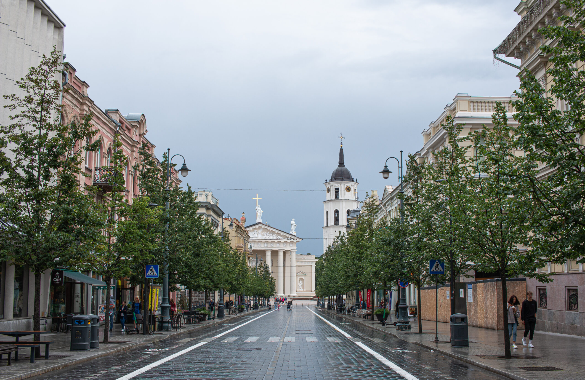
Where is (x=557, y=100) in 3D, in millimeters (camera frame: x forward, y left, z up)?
(23328, -10602, 3598)

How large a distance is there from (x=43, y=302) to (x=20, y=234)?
12.5 metres

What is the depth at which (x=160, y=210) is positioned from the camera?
2509 cm

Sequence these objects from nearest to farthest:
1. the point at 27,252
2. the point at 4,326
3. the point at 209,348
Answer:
1. the point at 27,252
2. the point at 209,348
3. the point at 4,326

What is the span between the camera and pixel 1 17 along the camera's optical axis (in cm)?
2544

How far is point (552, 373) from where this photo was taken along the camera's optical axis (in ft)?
41.0

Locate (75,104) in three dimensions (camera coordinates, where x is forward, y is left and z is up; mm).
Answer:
(31688, 11793, 4651)

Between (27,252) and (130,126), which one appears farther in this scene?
(130,126)

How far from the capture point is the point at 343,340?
23.2 m

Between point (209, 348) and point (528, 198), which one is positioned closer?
point (528, 198)

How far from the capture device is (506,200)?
537 inches

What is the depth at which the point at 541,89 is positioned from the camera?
11984mm

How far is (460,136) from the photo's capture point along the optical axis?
38062 mm

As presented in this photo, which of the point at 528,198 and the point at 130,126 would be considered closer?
the point at 528,198

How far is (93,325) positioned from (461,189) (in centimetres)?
1261

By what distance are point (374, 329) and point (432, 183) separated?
10540mm

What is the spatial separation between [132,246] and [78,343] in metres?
4.20

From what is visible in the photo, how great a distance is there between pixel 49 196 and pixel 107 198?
1993 centimetres

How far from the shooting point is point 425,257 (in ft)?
80.5

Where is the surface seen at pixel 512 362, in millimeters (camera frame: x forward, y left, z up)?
(14531, -5482, -4292)

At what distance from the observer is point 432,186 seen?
22531mm

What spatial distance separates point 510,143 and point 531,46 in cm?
1179

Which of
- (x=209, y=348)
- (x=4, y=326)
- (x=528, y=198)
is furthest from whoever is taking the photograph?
(x=4, y=326)
